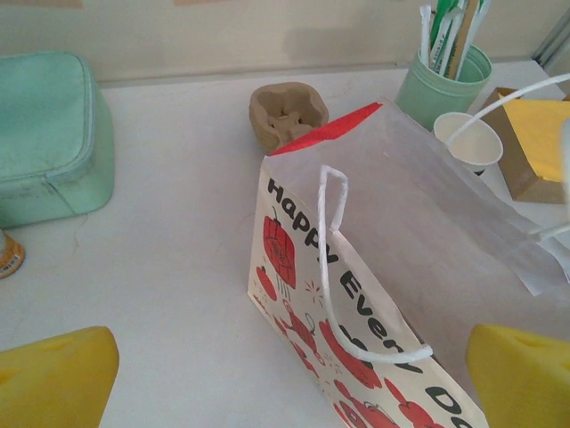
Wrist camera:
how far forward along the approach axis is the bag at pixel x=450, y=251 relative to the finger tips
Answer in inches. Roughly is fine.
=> ~7 inches
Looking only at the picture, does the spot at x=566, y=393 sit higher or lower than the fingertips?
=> lower
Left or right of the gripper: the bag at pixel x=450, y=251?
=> right
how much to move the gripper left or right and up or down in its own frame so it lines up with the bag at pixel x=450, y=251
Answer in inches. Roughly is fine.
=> right by 5 inches, then down by 3 inches
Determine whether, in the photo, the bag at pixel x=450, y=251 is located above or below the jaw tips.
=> above
